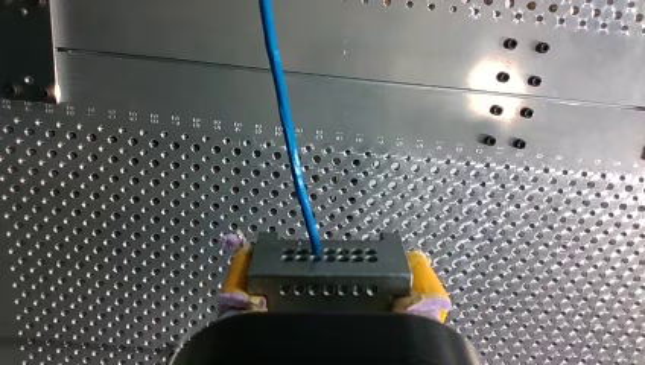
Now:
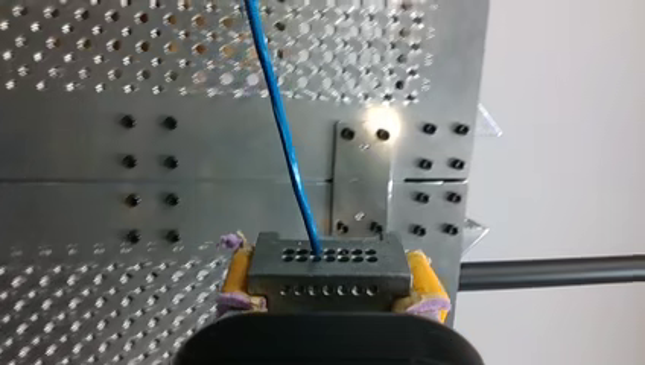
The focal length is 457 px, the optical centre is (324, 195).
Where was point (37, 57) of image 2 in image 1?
out of view
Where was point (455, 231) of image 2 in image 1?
out of view
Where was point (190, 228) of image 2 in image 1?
[533, 139]
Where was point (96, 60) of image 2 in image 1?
out of view
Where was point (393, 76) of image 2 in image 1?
out of view
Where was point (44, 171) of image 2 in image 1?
[437, 79]
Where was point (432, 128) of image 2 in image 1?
out of view
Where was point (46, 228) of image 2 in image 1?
[425, 126]
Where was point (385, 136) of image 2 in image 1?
out of view
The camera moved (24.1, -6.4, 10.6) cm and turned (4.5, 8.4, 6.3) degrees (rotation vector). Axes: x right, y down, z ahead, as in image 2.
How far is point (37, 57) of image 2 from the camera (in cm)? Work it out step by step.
Match in image 1: out of view, so can't triangulate
Estimated depth: about 32.9 cm
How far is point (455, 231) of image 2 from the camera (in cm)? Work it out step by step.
Match in image 1: out of view, so can't triangulate
Estimated depth: about 41.4 cm
